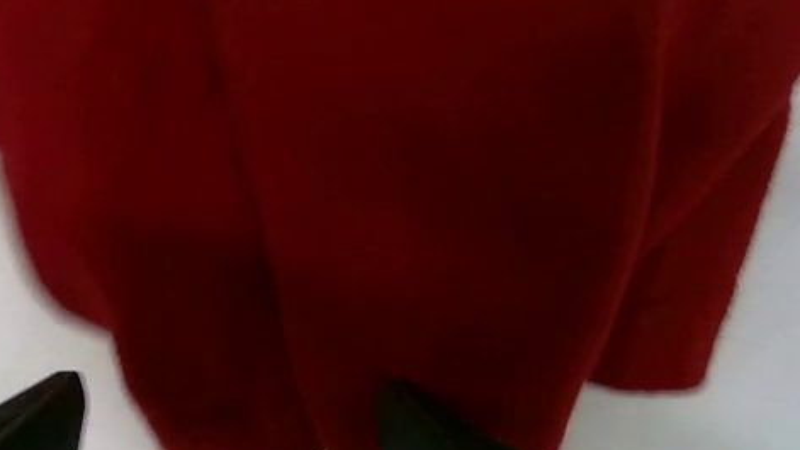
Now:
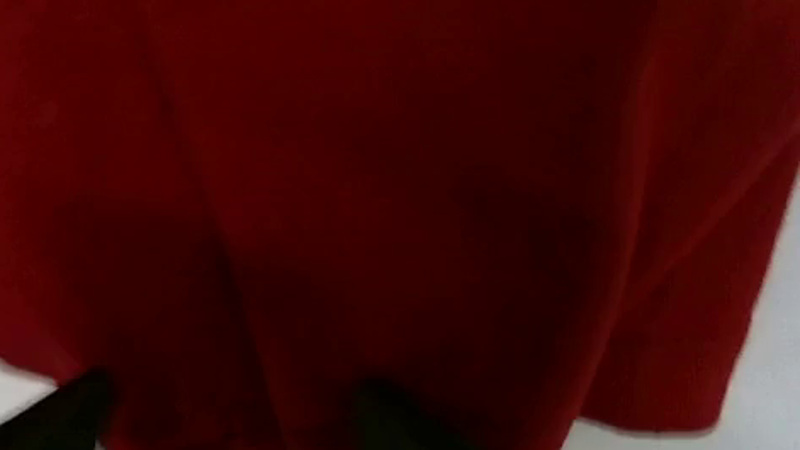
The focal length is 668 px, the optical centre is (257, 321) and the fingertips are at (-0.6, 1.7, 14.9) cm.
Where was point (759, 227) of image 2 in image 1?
[751, 190]
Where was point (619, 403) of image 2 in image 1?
[616, 364]
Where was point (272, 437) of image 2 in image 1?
[297, 417]
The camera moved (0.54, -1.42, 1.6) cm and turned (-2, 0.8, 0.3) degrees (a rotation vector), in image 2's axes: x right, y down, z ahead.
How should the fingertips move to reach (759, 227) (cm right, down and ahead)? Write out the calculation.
In image 1: (751, 190)
Lens distortion: small
Corrected for the turn = (751, 190) rotated by (2, -0.8, -0.3) degrees = (740, 165)
Parallax in y = 165 − 227 = -62 px
Pixels from centre = 165 − 321 = -156 px
Depth = (focal length × move down − pixels from centre × move ahead) / parallax = (668 × (-1.42) − (-156) × 1.6) / (-62) = (-948.56 − (-249.6)) / (-62) = -698.96 / (-62) = 11.3 cm
Right of the camera = (x − centre x) × depth / focal length = (759 − 257) × 11.3 / 668 = 8.5 cm
Down from the camera = (y − centre y) × depth / focal length = (227 − 321) × 11.3 / 668 = -1.6 cm
Offset = (right, down, depth) − fingertips = (8.5, -1.6, 11.3) − (-0.6, 1.7, 14.9) = (9.1, -3.3, -3.6) cm
Between the fingers? no
